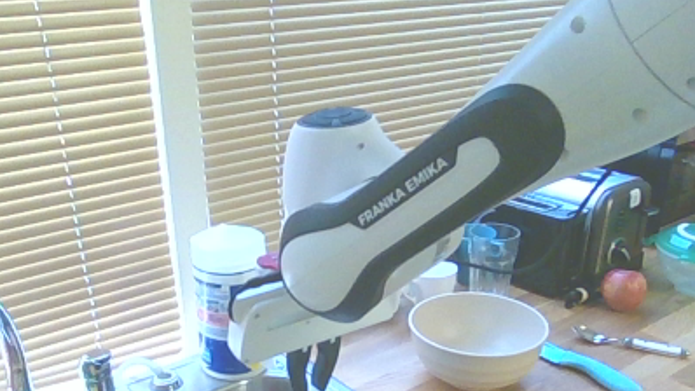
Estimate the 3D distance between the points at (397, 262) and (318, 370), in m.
0.327
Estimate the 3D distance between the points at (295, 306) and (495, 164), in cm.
31.6
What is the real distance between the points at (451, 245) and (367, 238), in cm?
13.1
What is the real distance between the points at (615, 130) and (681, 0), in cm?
7.4
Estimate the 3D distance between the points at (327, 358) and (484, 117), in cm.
41.1
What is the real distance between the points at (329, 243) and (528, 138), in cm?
16.4
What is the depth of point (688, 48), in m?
0.367
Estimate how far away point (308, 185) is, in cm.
62.5
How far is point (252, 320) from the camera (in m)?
0.688
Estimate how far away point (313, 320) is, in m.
0.728
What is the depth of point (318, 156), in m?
0.608
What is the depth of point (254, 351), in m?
0.712
